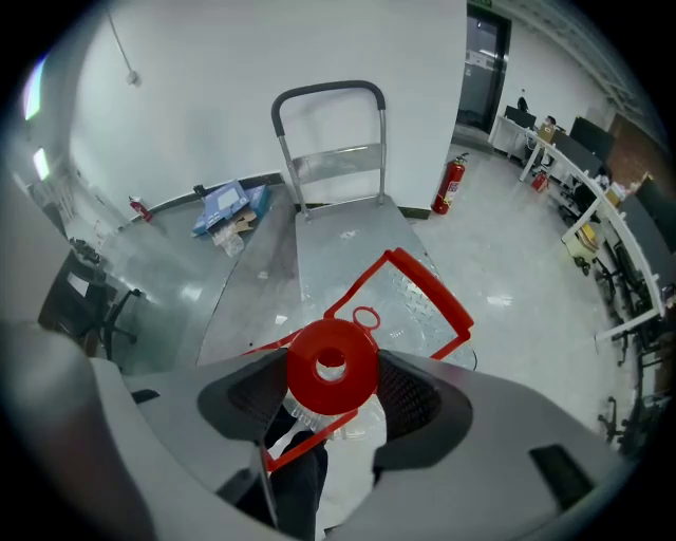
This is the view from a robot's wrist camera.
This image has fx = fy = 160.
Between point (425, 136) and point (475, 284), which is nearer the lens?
point (425, 136)
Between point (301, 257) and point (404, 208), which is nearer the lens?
point (301, 257)
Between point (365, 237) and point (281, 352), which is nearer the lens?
point (281, 352)
